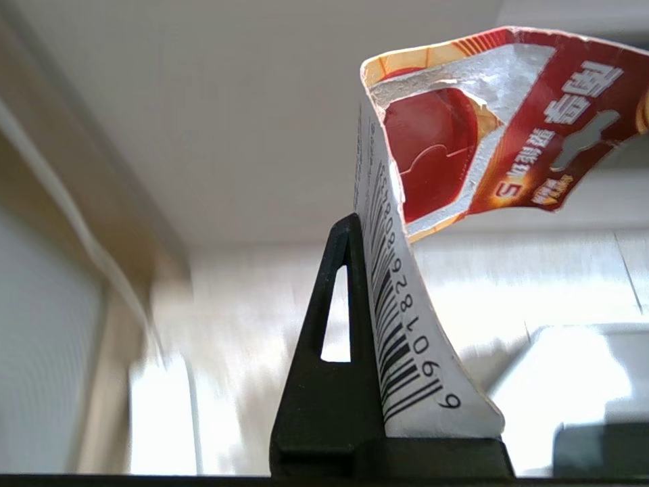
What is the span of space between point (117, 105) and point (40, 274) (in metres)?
0.226

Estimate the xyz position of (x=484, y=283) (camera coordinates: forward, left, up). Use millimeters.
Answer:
(783, -281, -69)

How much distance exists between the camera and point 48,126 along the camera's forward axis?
0.413 meters

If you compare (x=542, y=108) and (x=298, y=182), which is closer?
(x=542, y=108)

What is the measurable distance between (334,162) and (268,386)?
384 mm

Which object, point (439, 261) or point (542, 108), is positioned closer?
point (542, 108)

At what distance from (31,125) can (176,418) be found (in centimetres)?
46.8

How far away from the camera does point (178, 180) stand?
22.90 inches

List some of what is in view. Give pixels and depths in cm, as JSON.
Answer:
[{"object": "bent red-orange blister card", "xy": [491, 134], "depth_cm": 14.6}]

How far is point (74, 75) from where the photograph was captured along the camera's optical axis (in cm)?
41.6

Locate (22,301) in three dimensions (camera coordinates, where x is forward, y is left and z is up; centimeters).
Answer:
(48.6, 33.3, -6.4)

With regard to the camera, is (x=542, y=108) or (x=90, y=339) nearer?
(x=542, y=108)

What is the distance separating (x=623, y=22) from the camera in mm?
424

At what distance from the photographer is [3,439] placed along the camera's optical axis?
45.0cm

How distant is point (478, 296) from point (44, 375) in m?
0.653

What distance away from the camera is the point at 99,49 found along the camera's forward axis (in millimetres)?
392

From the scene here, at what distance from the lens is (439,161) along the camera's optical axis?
14.6 cm

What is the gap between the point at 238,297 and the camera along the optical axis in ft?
2.594
